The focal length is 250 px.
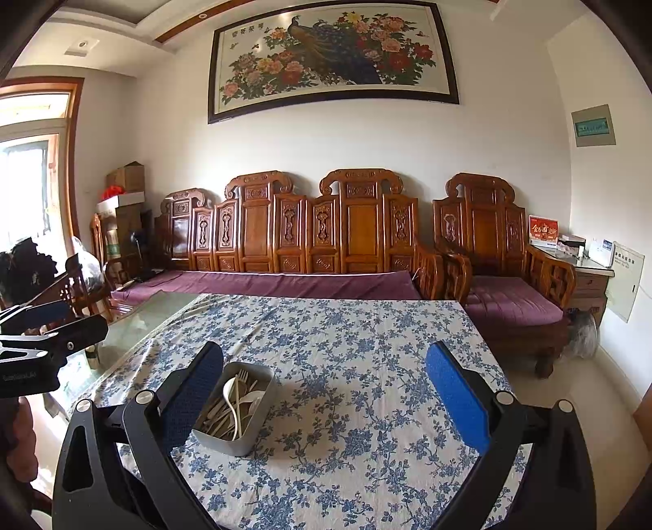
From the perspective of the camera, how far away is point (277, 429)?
0.405 m

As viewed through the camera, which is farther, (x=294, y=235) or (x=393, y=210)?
(x=294, y=235)

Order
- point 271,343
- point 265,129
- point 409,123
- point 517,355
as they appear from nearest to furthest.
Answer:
1. point 271,343
2. point 517,355
3. point 409,123
4. point 265,129

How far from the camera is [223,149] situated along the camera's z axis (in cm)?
160.0

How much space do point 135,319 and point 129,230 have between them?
1.332m

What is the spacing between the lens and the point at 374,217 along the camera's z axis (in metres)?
1.492

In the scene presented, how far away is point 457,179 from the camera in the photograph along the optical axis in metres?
1.347

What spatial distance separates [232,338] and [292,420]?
14.34 inches

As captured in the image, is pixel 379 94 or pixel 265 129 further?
pixel 265 129

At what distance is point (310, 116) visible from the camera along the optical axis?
1432 millimetres

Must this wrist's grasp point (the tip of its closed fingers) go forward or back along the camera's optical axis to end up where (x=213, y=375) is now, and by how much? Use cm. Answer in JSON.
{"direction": "back", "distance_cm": 3.0}

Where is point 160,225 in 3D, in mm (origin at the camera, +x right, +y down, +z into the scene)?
(-1418, -434, 1810)

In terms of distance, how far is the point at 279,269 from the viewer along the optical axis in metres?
1.644

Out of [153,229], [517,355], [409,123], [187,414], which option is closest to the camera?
[187,414]

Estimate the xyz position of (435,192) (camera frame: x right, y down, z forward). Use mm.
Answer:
(712, -530, 1437)

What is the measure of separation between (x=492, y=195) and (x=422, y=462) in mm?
1597

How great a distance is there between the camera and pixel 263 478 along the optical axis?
300 millimetres

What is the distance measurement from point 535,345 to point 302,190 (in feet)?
5.405

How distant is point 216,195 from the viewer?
5.647 feet

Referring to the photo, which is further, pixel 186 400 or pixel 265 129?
pixel 265 129

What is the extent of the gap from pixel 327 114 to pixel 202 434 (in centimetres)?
172.9

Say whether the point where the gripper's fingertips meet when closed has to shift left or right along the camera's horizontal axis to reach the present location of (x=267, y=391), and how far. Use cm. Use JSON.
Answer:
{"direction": "left", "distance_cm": 11.2}

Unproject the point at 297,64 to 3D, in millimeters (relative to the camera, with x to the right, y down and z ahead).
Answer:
(-191, -1469, 1285)

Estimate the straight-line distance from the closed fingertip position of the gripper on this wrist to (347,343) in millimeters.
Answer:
568

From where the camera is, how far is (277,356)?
624 mm

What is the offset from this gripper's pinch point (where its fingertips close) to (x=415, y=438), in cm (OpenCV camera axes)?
(16.3, 25.8, 23.2)

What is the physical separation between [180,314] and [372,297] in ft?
2.808
